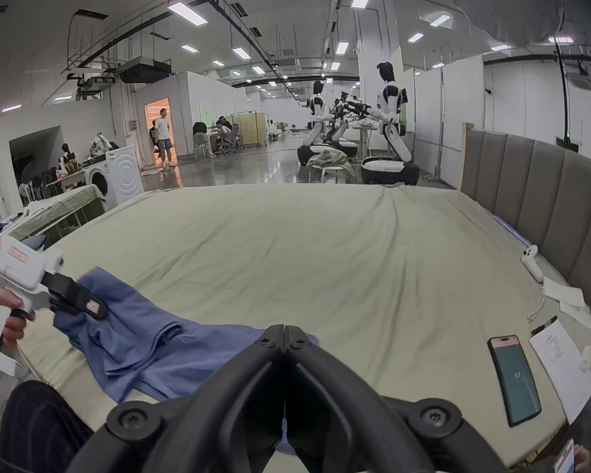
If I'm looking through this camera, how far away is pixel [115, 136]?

~522.8 cm

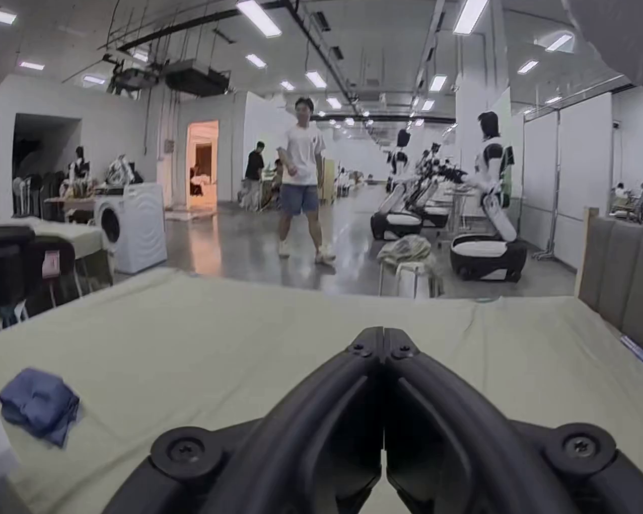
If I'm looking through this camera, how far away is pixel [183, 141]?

~727.0 cm

